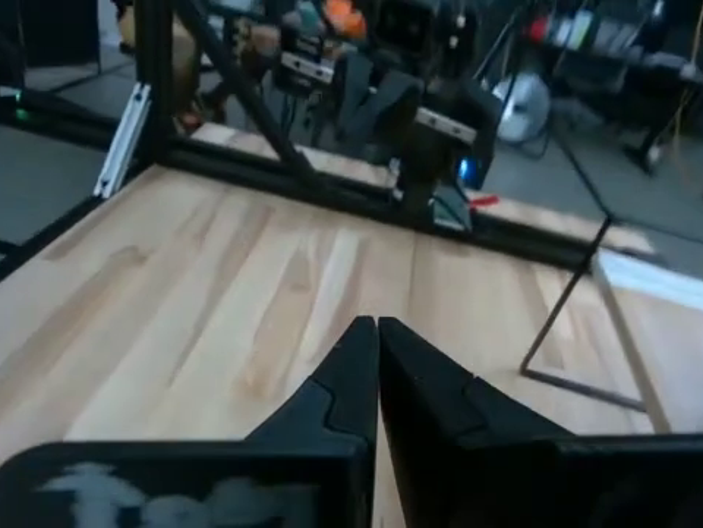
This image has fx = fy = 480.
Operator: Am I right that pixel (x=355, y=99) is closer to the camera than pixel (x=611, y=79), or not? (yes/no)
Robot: yes
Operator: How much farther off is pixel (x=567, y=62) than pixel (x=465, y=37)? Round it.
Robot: 359 centimeters
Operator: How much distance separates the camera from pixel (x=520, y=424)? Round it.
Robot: 6 centimeters
